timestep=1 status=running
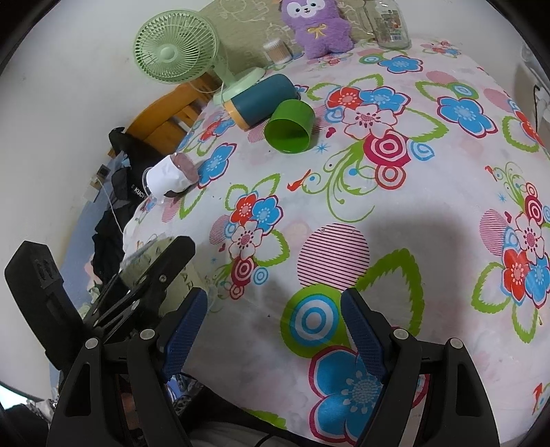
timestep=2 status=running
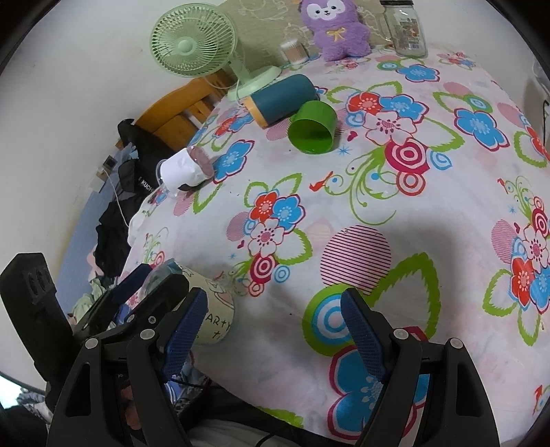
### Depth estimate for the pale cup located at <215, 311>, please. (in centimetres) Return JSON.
{"estimate_cm": 16.5}

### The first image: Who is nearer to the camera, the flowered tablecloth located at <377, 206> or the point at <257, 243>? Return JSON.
{"estimate": "flowered tablecloth located at <377, 206>"}

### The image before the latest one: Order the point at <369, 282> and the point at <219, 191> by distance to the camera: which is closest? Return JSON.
{"estimate": "point at <369, 282>"}

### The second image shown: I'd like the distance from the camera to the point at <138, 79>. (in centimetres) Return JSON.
{"estimate_cm": 57.5}

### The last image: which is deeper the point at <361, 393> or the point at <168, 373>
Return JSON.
{"estimate": "point at <361, 393>"}

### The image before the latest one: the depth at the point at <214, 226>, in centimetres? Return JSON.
{"estimate_cm": 24.9}

